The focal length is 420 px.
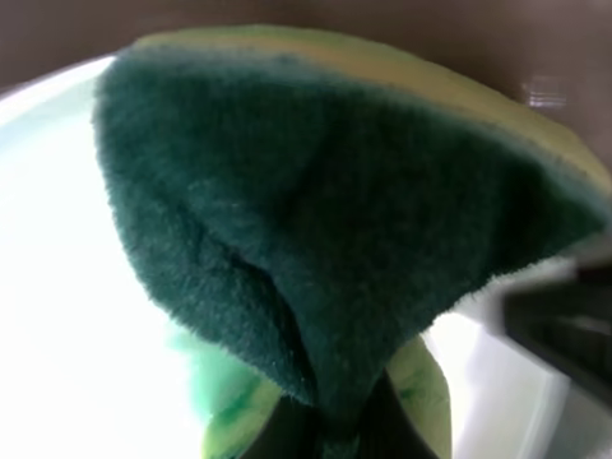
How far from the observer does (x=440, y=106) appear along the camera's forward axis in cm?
11.7

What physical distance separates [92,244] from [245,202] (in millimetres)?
36

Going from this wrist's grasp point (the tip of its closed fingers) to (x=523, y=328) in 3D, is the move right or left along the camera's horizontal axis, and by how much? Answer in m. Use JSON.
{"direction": "right", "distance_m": 0.065}

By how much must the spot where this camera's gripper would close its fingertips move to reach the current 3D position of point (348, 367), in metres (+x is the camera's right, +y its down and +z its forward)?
(0.000, -0.009, -0.019)

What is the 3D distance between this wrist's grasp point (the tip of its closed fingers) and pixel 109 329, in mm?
58

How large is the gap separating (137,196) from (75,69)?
28 mm

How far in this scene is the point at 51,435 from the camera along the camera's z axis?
0.109m

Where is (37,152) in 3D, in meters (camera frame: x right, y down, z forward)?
(-0.055, -0.016, 0.090)

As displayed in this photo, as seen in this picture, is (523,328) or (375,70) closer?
(375,70)

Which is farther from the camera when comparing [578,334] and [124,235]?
[578,334]

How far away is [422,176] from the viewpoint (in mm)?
115

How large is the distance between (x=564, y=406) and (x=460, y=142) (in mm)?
139

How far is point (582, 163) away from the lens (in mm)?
143

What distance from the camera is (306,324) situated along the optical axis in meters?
0.081

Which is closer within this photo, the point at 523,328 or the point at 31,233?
the point at 31,233

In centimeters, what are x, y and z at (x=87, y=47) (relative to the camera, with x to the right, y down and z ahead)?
(-4.5, -3.7, 8.8)

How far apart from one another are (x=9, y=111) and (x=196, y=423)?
8.9 centimetres

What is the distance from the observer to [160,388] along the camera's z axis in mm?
115

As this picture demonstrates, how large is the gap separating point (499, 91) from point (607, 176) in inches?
2.67

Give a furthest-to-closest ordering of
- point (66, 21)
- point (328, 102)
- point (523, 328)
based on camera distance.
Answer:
point (523, 328), point (328, 102), point (66, 21)

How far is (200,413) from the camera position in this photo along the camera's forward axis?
0.118 m

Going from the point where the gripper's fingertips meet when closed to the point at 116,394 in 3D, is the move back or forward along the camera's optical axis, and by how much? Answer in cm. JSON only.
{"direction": "forward", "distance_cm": 1.9}

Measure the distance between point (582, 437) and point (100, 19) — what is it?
24.8cm

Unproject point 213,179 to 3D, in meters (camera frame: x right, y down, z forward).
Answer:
(-0.022, -0.012, 0.102)

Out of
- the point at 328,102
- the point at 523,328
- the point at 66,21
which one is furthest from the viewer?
the point at 523,328

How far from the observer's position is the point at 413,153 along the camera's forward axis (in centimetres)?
11.5

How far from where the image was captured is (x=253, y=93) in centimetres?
10.2
